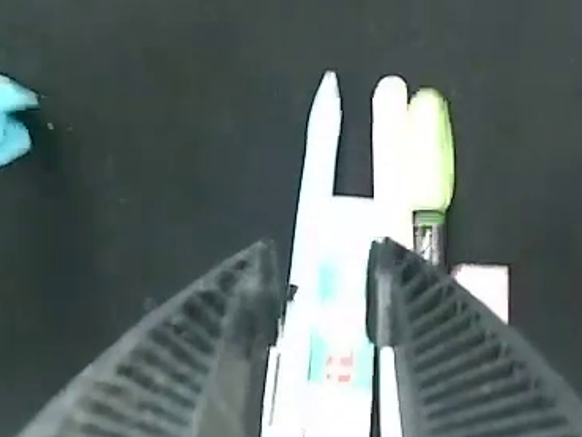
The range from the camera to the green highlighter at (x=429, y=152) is 257mm.
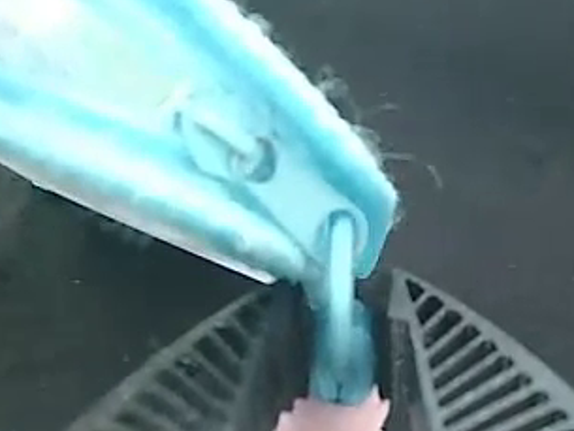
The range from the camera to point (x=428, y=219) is 312mm.
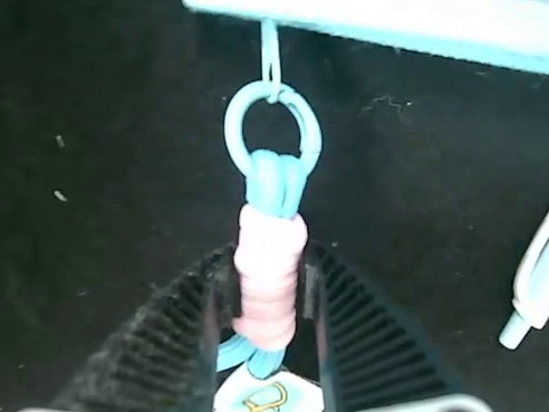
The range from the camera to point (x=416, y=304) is 160mm.
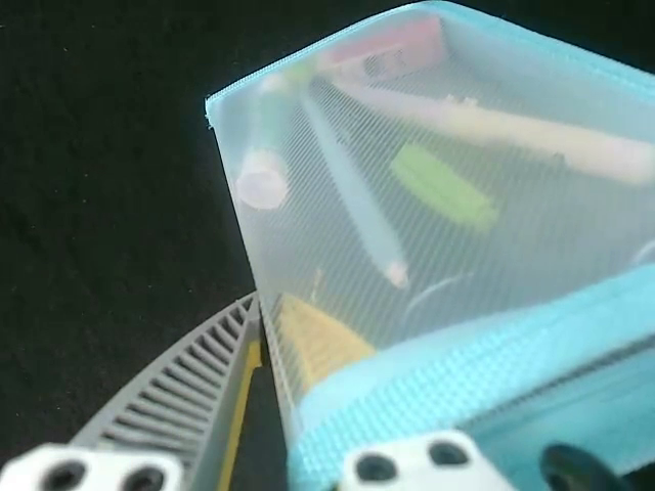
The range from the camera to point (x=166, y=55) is 302mm.
